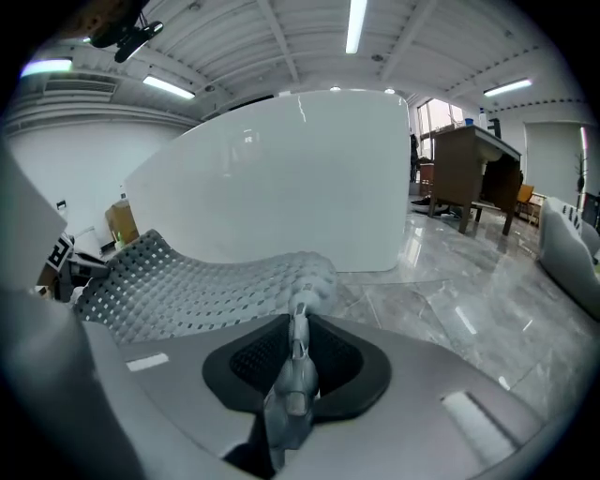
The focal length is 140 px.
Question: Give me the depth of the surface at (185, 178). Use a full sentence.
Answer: The distance from the camera to the surface at (185, 178) is 39.8 centimetres.

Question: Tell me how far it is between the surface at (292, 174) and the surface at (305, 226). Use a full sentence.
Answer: distance from the surface at (292, 174) to the surface at (305, 226) is roughly 14.9 centimetres

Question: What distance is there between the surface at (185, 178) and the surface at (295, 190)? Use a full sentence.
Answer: Between the surface at (185, 178) and the surface at (295, 190), the distance is 40.5 centimetres.

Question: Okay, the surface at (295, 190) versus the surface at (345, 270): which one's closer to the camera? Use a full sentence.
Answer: The surface at (295, 190) and the surface at (345, 270) differ in depth, and the closer of them is the surface at (295, 190).

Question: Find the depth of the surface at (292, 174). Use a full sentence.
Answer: From the lens, the surface at (292, 174) is about 35.8 centimetres away.

